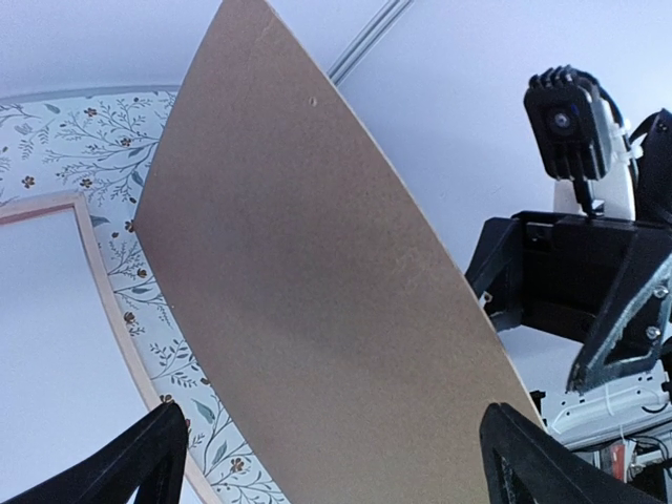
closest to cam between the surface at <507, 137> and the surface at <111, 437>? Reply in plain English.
Going with the surface at <111, 437>.

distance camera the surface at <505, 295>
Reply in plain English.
The camera is 18.5 centimeters from the surface at <505, 295>.

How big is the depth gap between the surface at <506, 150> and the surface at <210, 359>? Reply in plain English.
Around 27.3 centimeters deeper.

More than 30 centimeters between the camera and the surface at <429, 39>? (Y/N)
Y

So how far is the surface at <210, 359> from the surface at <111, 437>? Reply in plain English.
12.7 centimeters

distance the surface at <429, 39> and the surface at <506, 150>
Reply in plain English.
Roughly 27.4 centimeters.

